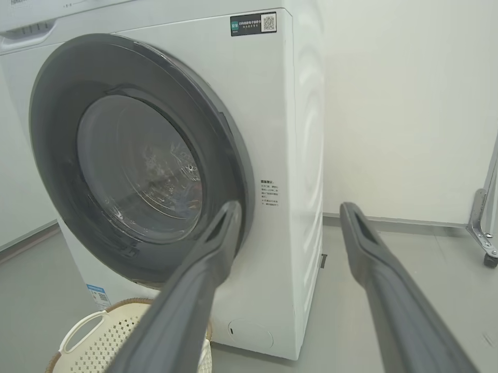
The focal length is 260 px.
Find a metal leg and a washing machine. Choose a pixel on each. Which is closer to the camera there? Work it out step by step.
Metal leg: at (492, 257), depth ~ 80.9 cm
Washing machine: at (167, 88), depth ~ 34.6 cm
Depths: 34.6 < 80.9
Answer: washing machine
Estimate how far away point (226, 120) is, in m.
0.35
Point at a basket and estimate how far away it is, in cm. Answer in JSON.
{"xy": [88, 356], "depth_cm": 50.9}
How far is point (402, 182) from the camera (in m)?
0.94
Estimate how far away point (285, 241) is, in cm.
42.0
